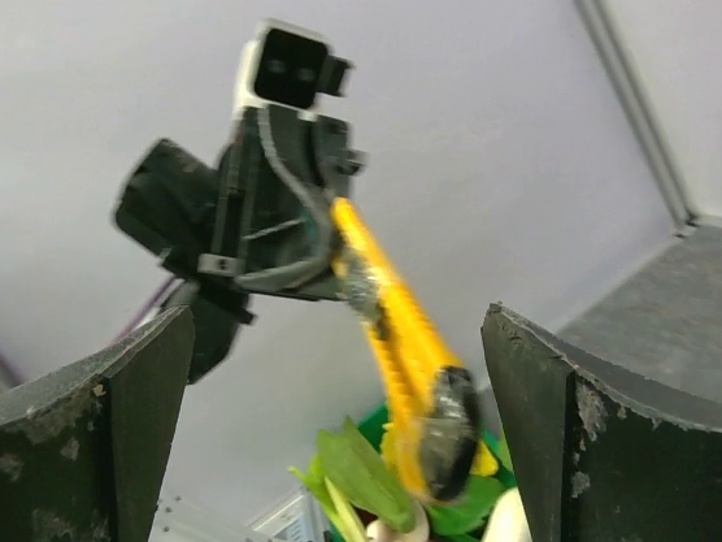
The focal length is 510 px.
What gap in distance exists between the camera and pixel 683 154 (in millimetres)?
801

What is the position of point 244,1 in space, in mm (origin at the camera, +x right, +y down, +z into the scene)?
(-152, -351, 645)

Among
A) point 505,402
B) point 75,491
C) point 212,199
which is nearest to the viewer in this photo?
point 75,491

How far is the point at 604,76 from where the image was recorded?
0.784m

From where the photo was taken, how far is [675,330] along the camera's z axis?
27.22 inches

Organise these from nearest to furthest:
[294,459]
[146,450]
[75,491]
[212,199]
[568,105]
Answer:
[75,491]
[146,450]
[212,199]
[568,105]
[294,459]

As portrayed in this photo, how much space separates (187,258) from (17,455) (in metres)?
0.288

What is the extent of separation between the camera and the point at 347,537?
65.2 cm

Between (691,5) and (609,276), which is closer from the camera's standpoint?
(691,5)

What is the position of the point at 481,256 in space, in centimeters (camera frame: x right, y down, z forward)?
(19.5, -2.4, 83.2)

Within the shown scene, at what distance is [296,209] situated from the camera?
23.1cm

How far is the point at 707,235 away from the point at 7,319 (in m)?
1.049

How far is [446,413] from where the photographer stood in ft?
0.392

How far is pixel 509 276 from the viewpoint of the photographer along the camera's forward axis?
0.855 meters

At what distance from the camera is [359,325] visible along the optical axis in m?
0.823

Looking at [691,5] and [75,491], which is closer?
[75,491]

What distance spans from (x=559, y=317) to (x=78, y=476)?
0.901m

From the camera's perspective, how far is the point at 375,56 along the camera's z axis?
0.702m

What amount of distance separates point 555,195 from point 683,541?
32.42 inches

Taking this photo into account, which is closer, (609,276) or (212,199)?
(212,199)

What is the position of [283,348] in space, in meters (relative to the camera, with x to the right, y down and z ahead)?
(-0.123, 0.123, 0.807)

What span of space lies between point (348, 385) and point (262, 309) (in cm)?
19.8

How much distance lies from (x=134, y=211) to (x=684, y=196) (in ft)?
2.856
